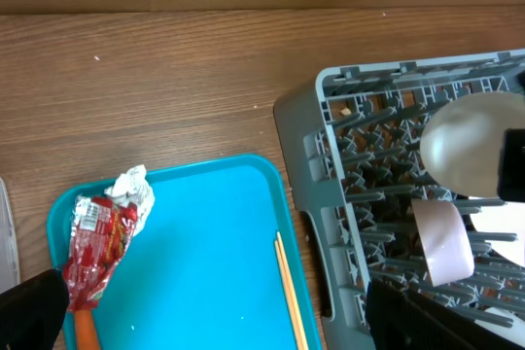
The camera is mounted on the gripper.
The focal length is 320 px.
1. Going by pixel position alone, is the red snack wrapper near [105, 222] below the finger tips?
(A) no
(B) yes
A
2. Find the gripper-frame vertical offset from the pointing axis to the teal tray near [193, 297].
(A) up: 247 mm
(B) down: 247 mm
B
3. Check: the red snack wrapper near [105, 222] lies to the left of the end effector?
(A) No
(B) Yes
B
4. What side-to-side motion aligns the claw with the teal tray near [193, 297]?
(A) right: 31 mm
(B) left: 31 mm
B
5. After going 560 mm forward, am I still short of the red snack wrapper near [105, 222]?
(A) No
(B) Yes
A
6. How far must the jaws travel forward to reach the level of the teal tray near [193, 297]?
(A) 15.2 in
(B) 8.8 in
B
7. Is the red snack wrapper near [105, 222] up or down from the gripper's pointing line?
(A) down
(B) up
A
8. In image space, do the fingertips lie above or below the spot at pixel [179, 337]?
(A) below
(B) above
B
